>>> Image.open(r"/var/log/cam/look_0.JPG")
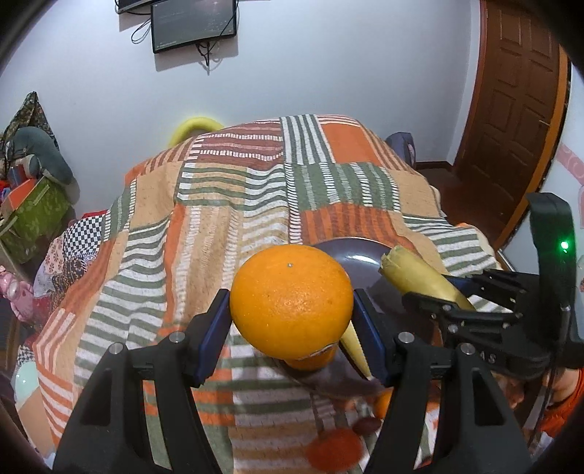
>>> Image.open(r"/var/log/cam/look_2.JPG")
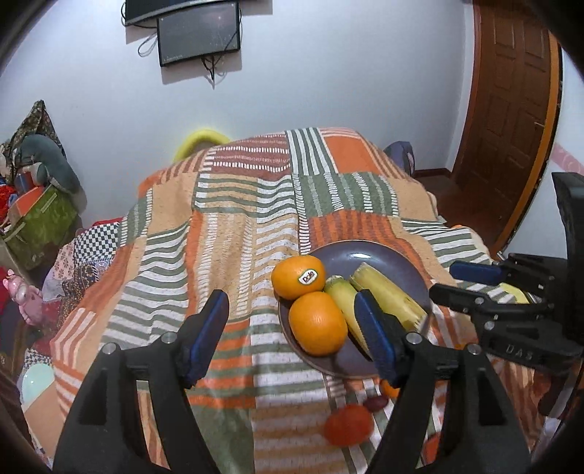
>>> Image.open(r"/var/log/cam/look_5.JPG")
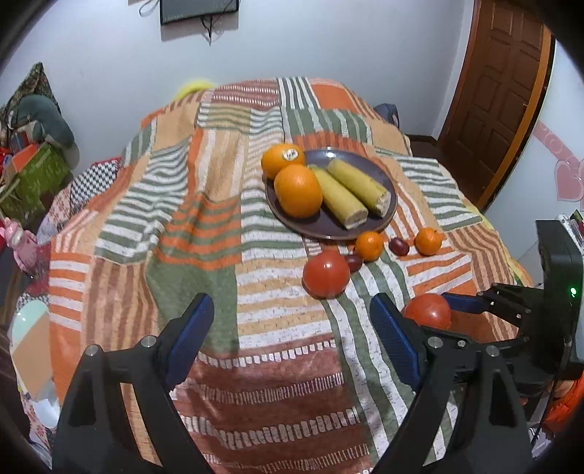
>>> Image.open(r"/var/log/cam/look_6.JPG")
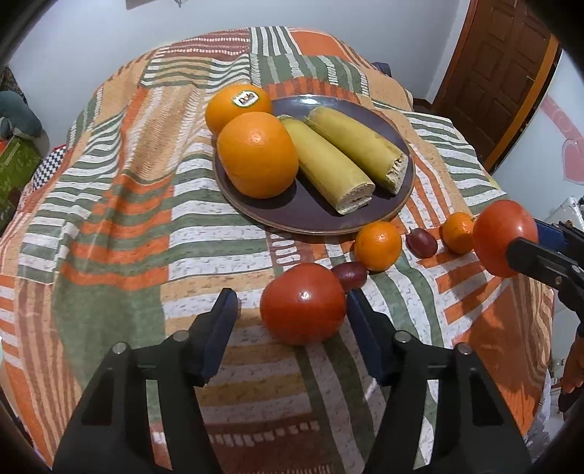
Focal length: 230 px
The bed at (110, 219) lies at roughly 0.148 m from the camera.
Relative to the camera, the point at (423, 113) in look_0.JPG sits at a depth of 1.312 m.
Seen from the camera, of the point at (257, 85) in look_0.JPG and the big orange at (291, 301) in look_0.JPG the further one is the point at (257, 85) in look_0.JPG.
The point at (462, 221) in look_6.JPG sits 0.151 m from the camera.
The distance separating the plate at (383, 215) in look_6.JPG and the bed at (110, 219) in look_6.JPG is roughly 0.231 m.
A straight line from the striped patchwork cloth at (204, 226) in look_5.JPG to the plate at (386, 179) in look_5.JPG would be 0.280 m long.
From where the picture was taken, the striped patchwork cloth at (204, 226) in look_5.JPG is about 0.284 m away.
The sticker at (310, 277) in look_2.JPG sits 0.232 m from the camera.
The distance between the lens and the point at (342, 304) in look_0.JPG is 0.097 m.
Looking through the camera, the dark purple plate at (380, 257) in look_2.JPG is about 0.299 m away.
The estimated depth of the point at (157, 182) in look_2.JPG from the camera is 0.421 m.
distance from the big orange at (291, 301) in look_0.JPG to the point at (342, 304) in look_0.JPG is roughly 0.024 m
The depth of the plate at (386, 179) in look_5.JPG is 0.326 m.
